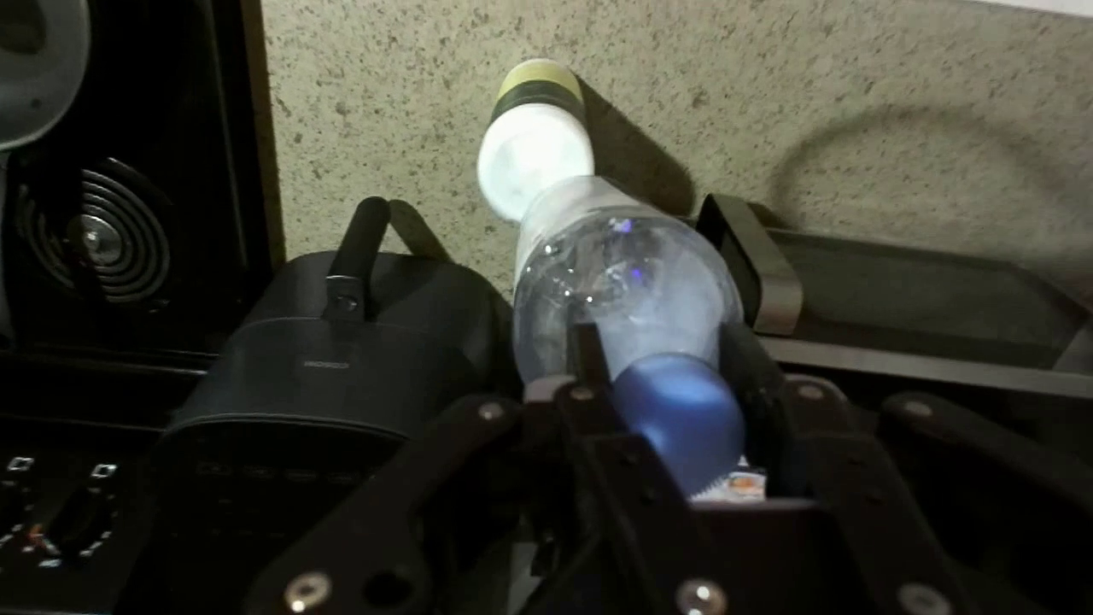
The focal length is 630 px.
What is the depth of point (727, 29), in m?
0.59
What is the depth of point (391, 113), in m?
0.63
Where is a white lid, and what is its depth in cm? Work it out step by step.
Pixel: (536, 146)
Endpoints: (480, 187), (580, 123)
Apparent size = sqrt((580 - 480)^2 + (187 - 123)^2) = 119 px
True size ≈ 8.3 cm
Depth = focal length * true size / apparent size = 630 * 8.3 / 119 = 43.9 cm
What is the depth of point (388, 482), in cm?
10.0
